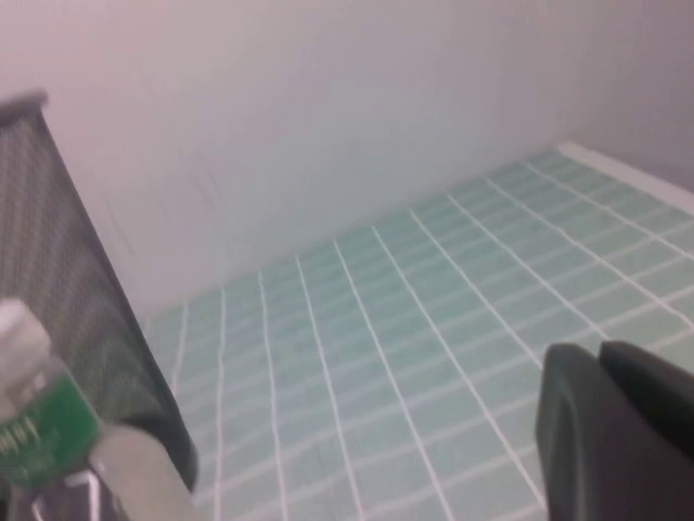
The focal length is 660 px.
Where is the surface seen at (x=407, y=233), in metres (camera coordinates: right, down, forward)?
(0.065, -0.043, 0.689)

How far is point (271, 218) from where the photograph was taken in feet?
2.395

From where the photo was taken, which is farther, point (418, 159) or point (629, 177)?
point (418, 159)

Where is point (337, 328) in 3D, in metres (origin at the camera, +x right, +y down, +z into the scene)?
(-0.006, 0.046, 0.566)

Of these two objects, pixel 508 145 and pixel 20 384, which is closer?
pixel 20 384

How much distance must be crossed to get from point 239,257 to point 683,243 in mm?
449

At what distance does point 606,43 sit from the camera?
0.691 metres

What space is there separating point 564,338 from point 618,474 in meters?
0.386

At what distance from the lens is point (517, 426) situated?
389 mm

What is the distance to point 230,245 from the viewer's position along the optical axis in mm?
737

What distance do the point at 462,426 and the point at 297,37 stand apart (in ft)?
1.405

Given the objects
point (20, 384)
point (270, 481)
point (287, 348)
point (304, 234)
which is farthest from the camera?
point (304, 234)

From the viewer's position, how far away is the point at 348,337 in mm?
548

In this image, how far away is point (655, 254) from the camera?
49.4 cm

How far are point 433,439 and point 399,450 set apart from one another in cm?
2.2

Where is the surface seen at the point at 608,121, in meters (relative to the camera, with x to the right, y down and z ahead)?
(0.289, -0.168, 0.727)

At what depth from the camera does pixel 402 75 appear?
26.87 inches

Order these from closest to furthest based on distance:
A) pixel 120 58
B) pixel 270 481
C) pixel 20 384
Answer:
pixel 20 384 → pixel 270 481 → pixel 120 58

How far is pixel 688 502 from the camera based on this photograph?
0.071 metres

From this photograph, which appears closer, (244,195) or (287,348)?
(287,348)

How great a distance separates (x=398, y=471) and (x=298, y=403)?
12.0 cm

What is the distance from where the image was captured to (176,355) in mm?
636

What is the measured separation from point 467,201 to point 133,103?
35.9 cm
